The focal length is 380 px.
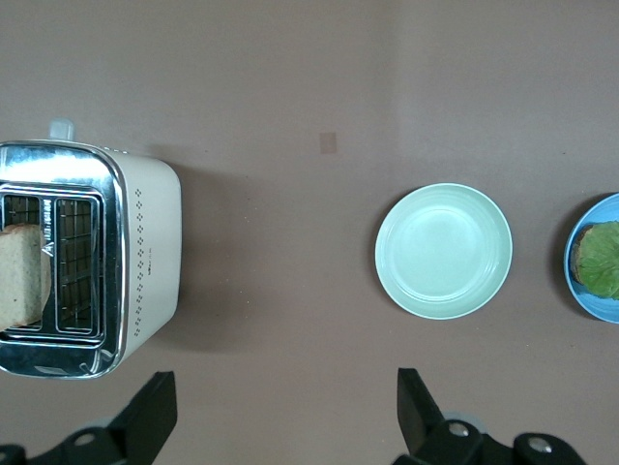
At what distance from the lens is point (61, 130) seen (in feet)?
1.762

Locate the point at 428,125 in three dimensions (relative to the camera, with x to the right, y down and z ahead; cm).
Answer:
(16.8, -16.0, 53.9)

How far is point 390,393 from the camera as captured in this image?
58.8cm

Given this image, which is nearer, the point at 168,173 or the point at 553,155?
the point at 168,173

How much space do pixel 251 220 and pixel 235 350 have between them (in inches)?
8.01

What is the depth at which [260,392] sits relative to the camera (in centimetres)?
58.8

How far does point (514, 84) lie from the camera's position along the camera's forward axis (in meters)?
0.532

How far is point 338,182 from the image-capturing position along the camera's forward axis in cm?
54.9

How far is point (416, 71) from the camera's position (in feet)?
1.738

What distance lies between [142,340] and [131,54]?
15.50 inches

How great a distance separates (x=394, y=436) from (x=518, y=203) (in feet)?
1.346

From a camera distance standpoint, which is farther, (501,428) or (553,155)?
(501,428)

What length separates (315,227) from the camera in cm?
55.7

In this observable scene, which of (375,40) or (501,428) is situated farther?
(501,428)

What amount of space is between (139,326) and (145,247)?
92 millimetres

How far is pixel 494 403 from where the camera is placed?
1.935ft

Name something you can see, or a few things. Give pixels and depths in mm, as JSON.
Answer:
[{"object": "toaster", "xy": [146, 251], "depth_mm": 422}]

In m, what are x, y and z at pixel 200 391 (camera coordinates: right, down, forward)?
(-0.176, 0.244, 0.588)
